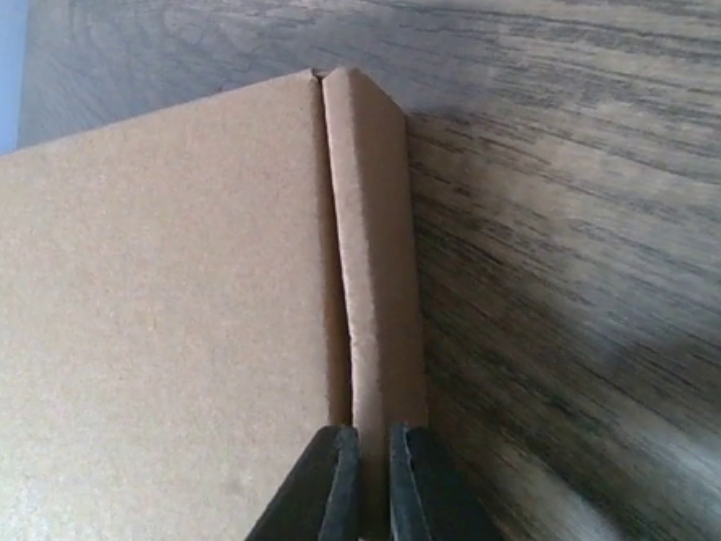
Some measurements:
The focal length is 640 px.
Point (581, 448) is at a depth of ten centimetres.
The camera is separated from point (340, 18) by fifteen centimetres.
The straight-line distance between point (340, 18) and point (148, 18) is sixteen centimetres.
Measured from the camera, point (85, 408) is thirteen centimetres away.
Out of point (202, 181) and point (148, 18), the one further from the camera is point (148, 18).
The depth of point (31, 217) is fourteen centimetres.
